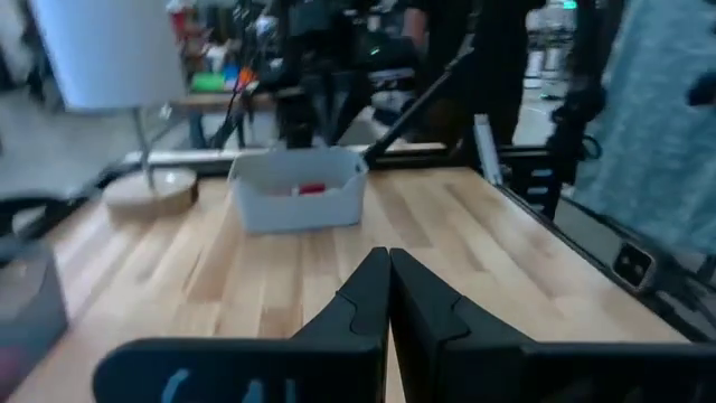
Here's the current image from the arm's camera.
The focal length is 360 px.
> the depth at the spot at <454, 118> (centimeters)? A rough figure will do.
roughly 79cm
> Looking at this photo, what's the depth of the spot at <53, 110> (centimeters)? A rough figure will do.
roughly 468cm
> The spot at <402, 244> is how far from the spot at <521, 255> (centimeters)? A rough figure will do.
roughly 16cm
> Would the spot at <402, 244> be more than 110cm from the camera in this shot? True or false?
false
